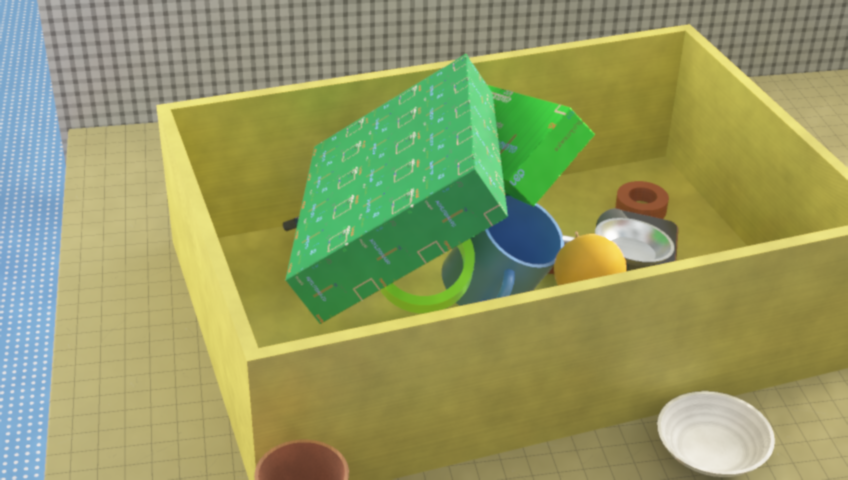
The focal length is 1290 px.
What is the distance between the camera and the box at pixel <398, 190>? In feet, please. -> 3.6 ft
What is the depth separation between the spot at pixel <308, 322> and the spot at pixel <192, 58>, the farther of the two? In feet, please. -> 0.9 ft
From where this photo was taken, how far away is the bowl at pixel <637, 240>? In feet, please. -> 4.2 ft
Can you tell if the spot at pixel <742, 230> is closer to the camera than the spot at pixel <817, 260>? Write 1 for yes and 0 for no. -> 0
